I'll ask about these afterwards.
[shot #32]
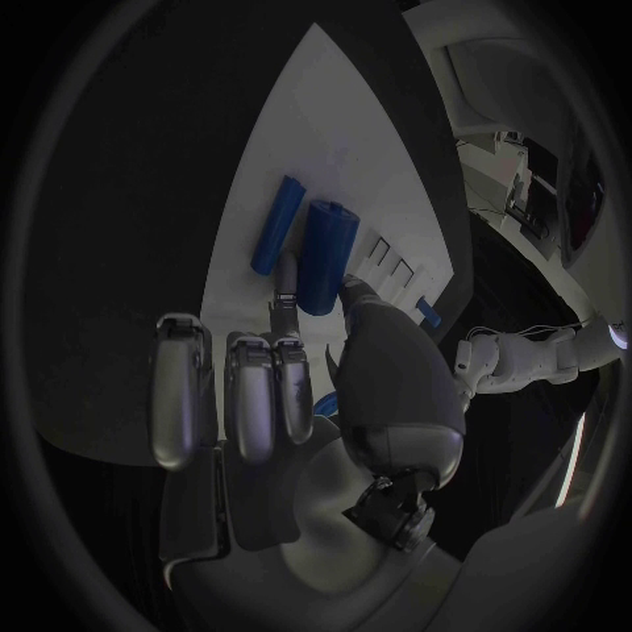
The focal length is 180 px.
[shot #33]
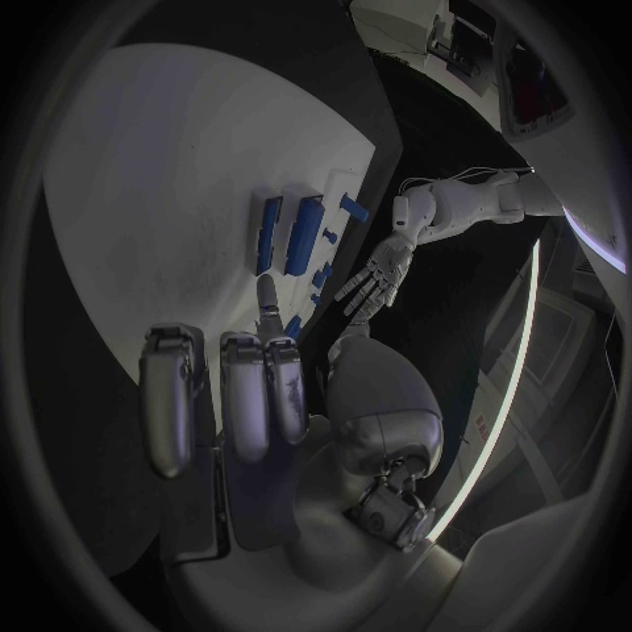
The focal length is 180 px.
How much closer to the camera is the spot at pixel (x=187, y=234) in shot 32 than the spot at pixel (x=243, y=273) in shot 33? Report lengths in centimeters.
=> 7.7
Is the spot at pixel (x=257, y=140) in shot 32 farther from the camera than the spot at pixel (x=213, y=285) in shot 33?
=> no
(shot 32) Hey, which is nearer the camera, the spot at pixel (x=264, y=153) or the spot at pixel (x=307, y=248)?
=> spot at pixel (x=264, y=153)
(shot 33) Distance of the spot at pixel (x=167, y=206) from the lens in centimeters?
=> 7.3
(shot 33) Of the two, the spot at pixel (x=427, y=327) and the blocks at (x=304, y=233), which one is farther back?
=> spot at pixel (x=427, y=327)
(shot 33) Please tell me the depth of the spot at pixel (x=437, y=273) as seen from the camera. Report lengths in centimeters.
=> 71.3
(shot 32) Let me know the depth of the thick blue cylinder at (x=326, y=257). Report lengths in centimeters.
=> 10.7
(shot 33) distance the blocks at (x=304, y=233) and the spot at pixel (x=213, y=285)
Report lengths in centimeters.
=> 9.4
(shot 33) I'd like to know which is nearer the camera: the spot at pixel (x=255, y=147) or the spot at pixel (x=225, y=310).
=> spot at pixel (x=255, y=147)
